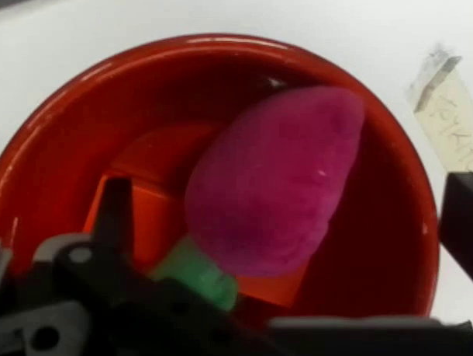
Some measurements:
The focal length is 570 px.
<question>What does the beetroot plushie measure across?</question>
<answer>2in</answer>
<question>What length does the beetroot plushie have?</question>
<answer>3in</answer>
<question>From where this photo was taken, how far away is the red bowl?</question>
<answer>8in</answer>
